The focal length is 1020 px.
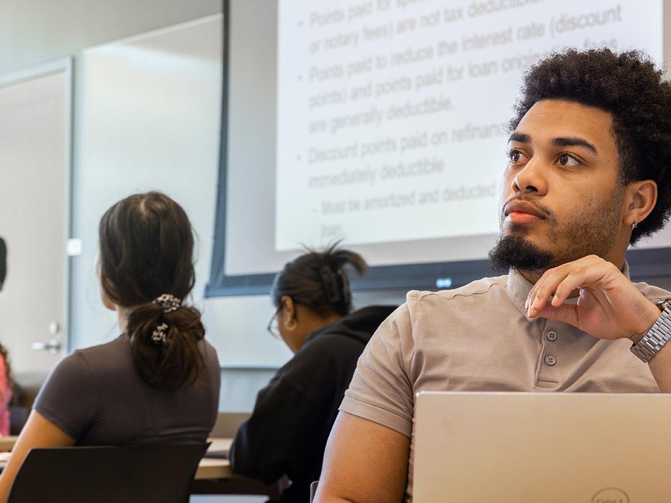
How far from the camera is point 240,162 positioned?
15.1ft

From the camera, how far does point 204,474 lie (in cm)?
266

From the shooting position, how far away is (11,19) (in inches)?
238

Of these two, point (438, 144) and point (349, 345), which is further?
point (438, 144)

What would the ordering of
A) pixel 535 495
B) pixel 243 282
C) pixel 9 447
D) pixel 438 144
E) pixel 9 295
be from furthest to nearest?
pixel 9 295, pixel 243 282, pixel 438 144, pixel 9 447, pixel 535 495

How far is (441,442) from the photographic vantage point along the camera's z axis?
89 cm

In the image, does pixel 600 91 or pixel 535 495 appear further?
pixel 600 91

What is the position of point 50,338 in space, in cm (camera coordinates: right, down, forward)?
(-157, 48, 566)

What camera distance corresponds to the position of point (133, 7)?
528 centimetres

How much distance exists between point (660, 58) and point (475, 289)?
1841mm

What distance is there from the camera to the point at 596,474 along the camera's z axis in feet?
2.89

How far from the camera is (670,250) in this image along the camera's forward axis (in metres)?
3.11

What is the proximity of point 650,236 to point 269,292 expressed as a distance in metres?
2.74

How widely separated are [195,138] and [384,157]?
1.33 m

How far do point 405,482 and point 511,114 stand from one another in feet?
7.44

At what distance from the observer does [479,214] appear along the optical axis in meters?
3.66

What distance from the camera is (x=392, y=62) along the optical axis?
13.1ft

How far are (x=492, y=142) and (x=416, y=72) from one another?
0.47m

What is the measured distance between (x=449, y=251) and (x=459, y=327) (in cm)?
223

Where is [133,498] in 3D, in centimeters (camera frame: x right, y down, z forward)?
(-42, 51, 213)

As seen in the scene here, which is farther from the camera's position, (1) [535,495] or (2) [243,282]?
(2) [243,282]

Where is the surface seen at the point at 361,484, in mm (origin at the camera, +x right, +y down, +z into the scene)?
(36, 325, 1424)

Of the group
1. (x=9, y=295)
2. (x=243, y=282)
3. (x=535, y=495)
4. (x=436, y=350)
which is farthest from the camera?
(x=9, y=295)
